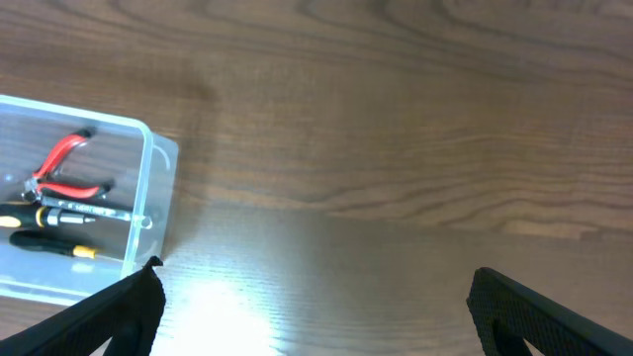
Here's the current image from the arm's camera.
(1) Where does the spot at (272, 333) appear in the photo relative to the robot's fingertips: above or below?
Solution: The spot at (272, 333) appears below the robot's fingertips in the photo.
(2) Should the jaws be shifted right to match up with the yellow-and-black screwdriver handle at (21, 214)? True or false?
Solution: False.
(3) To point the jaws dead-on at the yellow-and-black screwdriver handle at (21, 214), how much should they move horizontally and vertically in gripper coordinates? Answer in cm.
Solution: Shift 35.0 cm left and 12.6 cm down.
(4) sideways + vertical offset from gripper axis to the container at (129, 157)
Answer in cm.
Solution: Go 23.4 cm left and 7.4 cm down.
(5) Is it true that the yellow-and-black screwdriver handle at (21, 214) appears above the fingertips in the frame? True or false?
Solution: True.
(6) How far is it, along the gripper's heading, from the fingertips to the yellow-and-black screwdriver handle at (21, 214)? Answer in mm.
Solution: 251 mm.
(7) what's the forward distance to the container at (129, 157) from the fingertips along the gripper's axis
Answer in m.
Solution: 0.302 m forward.
